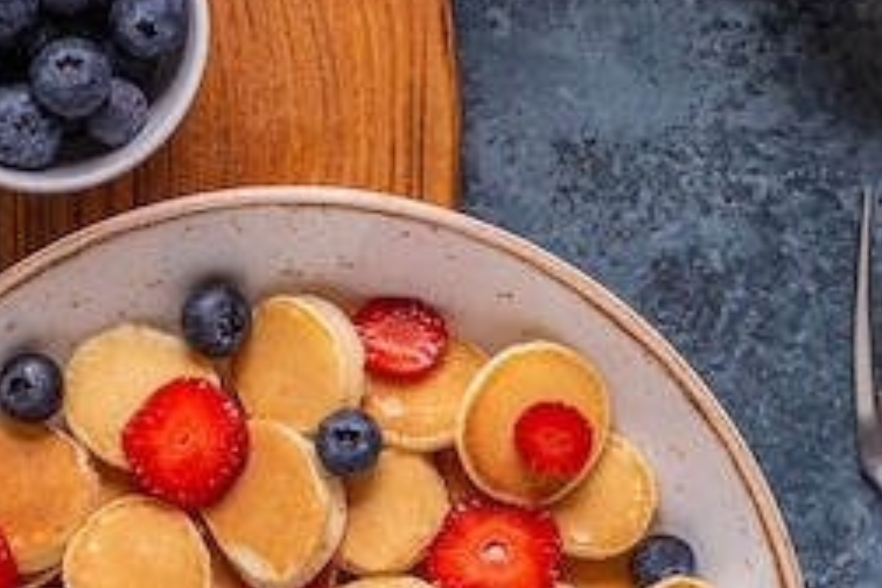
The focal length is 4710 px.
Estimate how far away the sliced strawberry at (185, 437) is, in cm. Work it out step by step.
Opposite edges: (192, 375), (192, 515)
Real size ≈ 3.1 cm
Apparent size = 515 - 375 = 140 px
Distance = focal length × real size / apparent size = 4710 × 3.1 / 140 = 104.3 cm
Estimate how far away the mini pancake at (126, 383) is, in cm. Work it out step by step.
Opposite edges: (180, 336), (77, 440)
Real size ≈ 3.2 cm
Apparent size = √((180 - 77)² + (440 - 336)²) = 146 px
Distance = focal length × real size / apparent size = 4710 × 3.2 / 146 = 103.2 cm
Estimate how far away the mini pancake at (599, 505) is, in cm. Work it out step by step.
Opposite edges: (641, 454), (565, 556)
Real size ≈ 2.8 cm
Apparent size = √((641 - 565)² + (556 - 454)²) = 127 px
Distance = focal length × real size / apparent size = 4710 × 2.8 / 127 = 103.8 cm
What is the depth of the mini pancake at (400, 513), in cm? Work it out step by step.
Opposite edges: (393, 448), (393, 575)
Real size ≈ 2.8 cm
Apparent size = 575 - 448 = 127 px
Distance = focal length × real size / apparent size = 4710 × 2.8 / 127 = 103.8 cm
